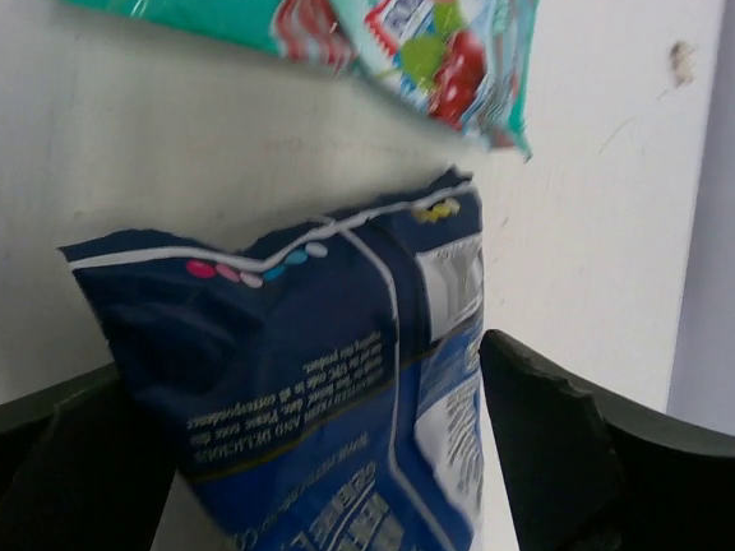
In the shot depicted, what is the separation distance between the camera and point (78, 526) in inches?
3.31

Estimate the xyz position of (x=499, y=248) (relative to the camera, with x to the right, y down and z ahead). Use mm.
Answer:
(60, -12, 228)

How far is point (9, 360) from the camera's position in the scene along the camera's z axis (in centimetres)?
12.0

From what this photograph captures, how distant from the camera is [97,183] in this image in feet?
0.420

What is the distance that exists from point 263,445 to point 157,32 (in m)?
0.111

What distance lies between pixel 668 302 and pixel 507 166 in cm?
19.6

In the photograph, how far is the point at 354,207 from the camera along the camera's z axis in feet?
0.580

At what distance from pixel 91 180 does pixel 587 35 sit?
242 mm

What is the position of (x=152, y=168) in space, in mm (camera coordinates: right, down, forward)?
(-59, -29, 136)

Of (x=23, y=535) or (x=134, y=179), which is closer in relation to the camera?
(x=23, y=535)

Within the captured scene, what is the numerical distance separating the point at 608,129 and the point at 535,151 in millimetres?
68

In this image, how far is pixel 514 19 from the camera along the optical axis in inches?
7.17

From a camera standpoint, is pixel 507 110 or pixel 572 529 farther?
pixel 507 110

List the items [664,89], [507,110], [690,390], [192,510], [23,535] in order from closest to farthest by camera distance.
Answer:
[23,535]
[192,510]
[507,110]
[664,89]
[690,390]

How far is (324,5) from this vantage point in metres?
0.139

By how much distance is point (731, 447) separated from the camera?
0.067 m

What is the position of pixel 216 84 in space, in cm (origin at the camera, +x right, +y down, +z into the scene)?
(-4.4, -5.5, 14.4)

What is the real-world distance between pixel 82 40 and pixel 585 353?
0.271 meters

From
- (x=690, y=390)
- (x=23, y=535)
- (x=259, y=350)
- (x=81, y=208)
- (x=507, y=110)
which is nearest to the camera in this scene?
(x=23, y=535)

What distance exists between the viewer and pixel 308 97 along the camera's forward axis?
0.163 metres

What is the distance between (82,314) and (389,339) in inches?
3.16

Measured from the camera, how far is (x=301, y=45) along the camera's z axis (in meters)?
0.137

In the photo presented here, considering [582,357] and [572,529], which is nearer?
[572,529]
